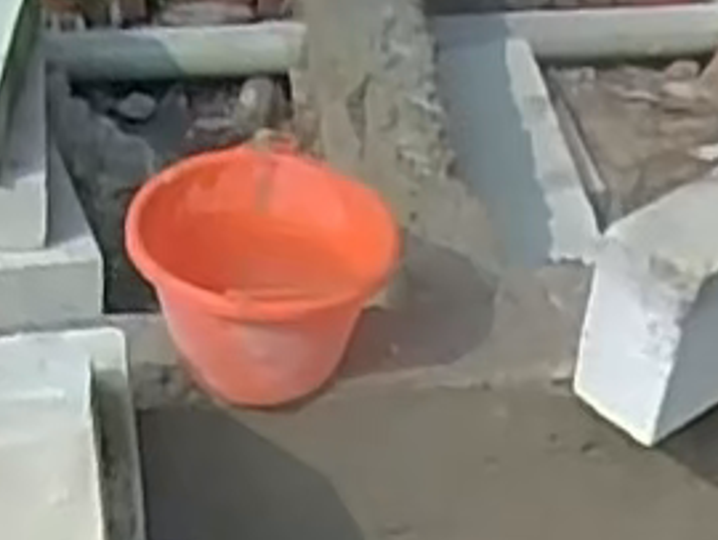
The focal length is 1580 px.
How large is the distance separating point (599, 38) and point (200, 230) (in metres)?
1.26

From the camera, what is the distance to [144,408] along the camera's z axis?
144.6cm

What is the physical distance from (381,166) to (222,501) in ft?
1.69

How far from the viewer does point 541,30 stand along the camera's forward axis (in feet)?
8.07

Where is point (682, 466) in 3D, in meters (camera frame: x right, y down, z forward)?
(0.317, 0.194, 1.576)

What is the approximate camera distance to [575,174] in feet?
7.14

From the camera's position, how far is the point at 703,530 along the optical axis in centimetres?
165.5

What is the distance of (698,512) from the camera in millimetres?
1629

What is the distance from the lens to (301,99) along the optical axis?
2.36 meters

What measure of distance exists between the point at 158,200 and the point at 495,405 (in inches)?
14.58

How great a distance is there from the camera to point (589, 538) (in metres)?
1.65

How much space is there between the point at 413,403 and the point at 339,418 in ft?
0.23

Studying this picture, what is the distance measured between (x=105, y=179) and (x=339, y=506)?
0.82m

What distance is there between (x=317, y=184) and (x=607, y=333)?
29.3cm

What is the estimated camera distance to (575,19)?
2517 millimetres

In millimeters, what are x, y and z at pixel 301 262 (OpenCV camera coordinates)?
(-50, -7, 1382)

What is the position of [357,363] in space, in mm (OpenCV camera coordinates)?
(-2, 87, 1479)

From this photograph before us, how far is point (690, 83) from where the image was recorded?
8.145 feet
